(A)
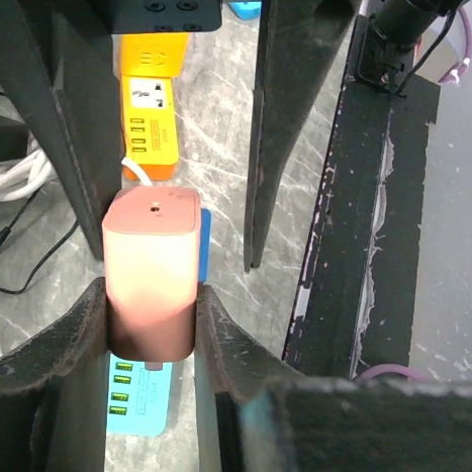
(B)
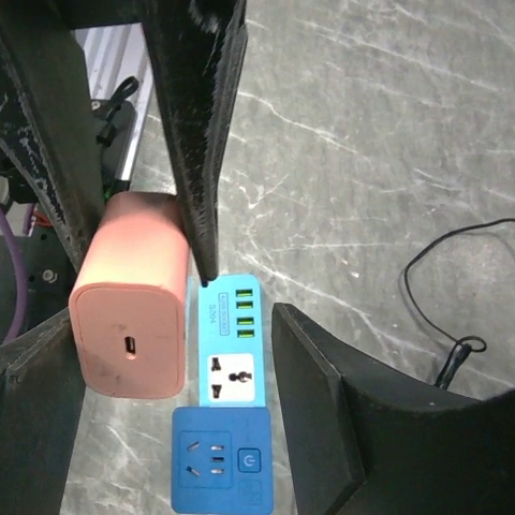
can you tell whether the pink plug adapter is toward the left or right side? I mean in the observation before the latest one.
left
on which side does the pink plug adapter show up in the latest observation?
left
